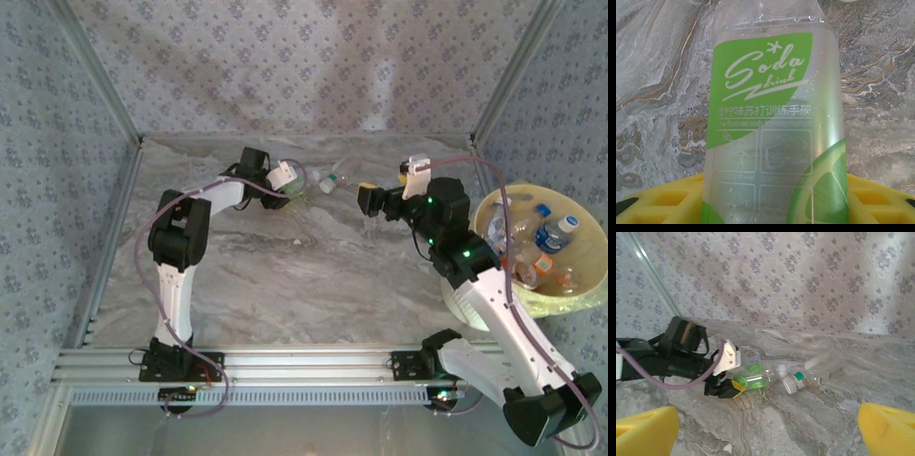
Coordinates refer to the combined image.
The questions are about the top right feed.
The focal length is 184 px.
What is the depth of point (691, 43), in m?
0.152
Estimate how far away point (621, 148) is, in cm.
14.3
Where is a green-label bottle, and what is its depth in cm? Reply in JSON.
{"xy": [775, 117], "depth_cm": 6.2}
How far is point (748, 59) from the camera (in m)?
0.068
